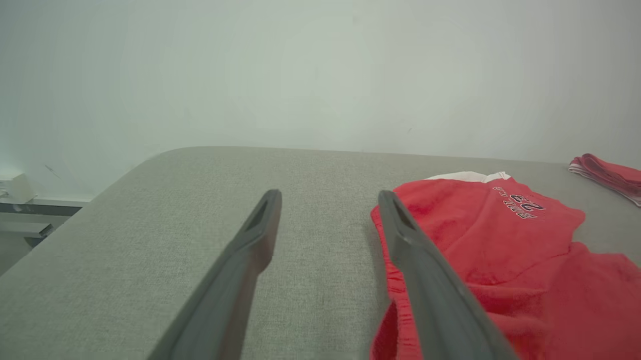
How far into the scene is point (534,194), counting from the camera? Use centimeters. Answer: 34.3 centimetres
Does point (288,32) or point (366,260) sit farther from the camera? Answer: Point (288,32)
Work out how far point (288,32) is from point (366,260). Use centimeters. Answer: 51.3 centimetres
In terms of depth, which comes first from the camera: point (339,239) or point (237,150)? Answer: Point (339,239)
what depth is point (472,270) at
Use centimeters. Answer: 20.1 centimetres
